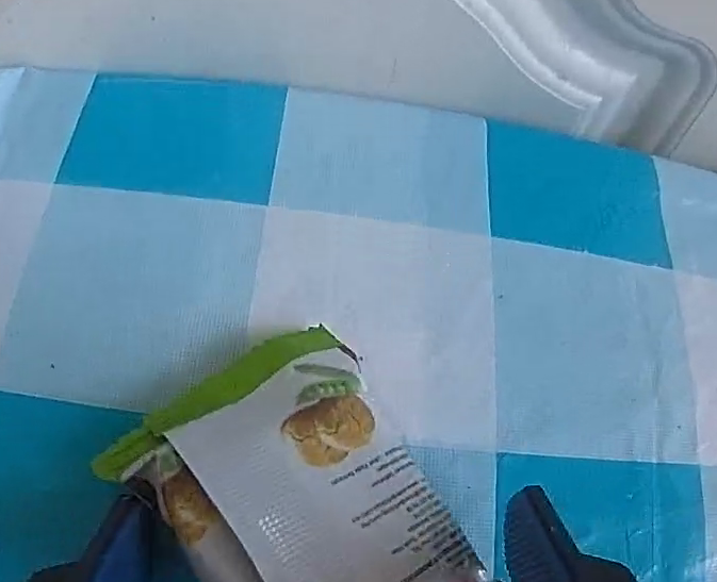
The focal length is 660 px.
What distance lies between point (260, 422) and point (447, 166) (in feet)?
0.310

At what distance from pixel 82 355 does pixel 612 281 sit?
0.437 ft

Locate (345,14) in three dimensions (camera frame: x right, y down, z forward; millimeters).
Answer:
(-3, -75, 165)

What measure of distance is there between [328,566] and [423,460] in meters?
0.042

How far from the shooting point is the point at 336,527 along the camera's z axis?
10.3cm

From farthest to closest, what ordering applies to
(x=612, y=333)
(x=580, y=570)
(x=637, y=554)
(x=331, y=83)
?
(x=331, y=83) → (x=612, y=333) → (x=637, y=554) → (x=580, y=570)

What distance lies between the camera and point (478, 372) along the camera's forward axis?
0.147m

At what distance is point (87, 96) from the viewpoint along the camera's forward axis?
0.168 metres

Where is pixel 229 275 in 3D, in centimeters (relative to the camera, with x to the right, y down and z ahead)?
(-3.0, -0.4, 14.8)

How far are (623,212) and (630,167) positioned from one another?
19 mm

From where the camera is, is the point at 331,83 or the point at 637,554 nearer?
the point at 637,554

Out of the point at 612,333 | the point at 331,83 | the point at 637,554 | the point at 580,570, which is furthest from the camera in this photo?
the point at 331,83

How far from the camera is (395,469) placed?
112mm

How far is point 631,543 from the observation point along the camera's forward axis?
0.434 ft

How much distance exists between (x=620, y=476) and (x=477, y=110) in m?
0.113

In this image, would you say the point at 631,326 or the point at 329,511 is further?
the point at 631,326

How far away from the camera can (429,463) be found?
13.5 centimetres

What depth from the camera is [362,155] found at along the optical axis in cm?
17.1

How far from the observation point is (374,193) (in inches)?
6.53

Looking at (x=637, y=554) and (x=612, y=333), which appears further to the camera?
(x=612, y=333)

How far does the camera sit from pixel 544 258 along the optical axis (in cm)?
16.5

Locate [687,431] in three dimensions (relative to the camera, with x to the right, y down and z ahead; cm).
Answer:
(8.4, 3.4, 14.8)
